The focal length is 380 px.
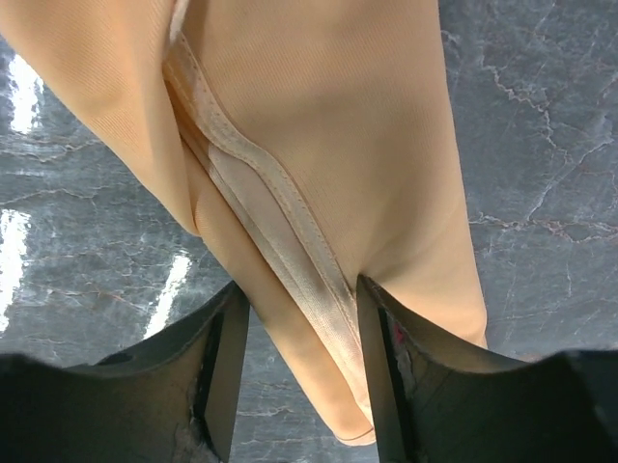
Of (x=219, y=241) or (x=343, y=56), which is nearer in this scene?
(x=343, y=56)

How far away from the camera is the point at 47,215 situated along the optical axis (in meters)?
0.120

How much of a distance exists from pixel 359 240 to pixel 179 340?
72 millimetres

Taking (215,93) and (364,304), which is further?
(364,304)

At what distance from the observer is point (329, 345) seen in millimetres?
161

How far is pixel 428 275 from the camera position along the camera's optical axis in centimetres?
14.8

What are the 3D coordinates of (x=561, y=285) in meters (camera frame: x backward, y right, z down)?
(-0.187, 0.127, 0.027)

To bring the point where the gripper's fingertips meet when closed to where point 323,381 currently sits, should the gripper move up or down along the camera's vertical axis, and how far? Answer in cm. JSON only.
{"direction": "down", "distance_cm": 4.8}

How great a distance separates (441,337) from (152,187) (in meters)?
0.086

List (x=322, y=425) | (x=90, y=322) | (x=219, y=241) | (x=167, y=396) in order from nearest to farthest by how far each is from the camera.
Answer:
1. (x=167, y=396)
2. (x=219, y=241)
3. (x=90, y=322)
4. (x=322, y=425)

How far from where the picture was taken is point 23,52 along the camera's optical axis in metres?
0.083

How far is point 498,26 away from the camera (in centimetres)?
10.4

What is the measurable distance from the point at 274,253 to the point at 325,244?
0.018 meters

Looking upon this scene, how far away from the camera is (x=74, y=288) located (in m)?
0.140

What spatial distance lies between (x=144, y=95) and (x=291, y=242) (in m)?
0.064

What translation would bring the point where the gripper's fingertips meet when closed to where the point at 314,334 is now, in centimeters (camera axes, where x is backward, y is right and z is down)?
(-0.7, 0.5, 2.1)

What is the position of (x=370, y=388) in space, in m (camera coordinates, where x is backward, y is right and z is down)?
(-0.120, 0.020, 0.050)

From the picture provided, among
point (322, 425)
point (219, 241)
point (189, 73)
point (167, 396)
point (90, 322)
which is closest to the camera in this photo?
point (167, 396)

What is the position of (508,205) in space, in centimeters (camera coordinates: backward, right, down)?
(-14.8, 7.9, -1.0)

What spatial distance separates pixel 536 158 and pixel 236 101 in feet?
0.353

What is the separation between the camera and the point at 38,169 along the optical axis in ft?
0.360

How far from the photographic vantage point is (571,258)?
0.174 metres

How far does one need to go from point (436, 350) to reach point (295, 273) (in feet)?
0.214

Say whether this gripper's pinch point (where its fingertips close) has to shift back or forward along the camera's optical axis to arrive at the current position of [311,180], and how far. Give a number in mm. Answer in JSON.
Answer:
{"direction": "back", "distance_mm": 29}

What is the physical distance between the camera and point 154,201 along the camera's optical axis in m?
0.122

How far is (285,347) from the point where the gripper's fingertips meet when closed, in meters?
0.030

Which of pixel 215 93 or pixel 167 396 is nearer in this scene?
pixel 167 396
